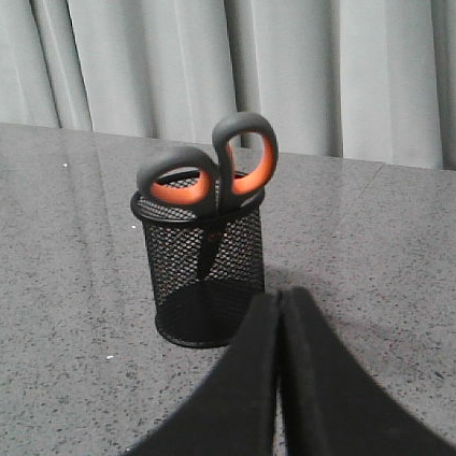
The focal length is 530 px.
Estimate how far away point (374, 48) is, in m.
0.637
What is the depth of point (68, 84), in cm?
83.5
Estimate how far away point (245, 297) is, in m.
0.354
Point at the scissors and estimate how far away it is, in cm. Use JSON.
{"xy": [197, 198], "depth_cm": 29.7}
